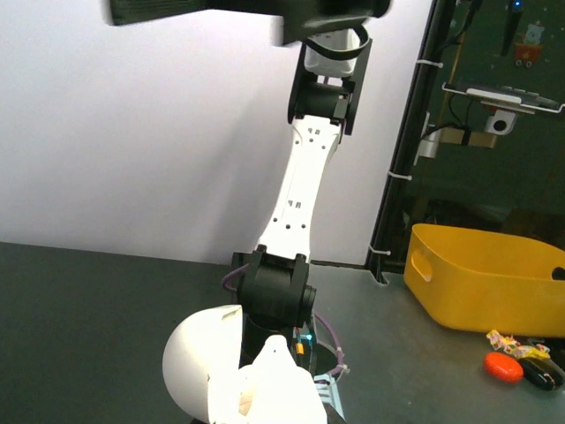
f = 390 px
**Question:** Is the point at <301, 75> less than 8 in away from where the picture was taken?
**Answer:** No.

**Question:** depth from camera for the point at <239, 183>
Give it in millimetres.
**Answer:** Roughly 736 mm from the viewpoint.

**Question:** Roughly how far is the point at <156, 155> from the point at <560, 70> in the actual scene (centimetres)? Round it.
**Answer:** About 284 cm apart.

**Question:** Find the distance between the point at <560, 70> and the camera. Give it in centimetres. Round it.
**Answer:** Its depth is about 252 cm.

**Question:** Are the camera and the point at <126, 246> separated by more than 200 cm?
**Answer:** No.

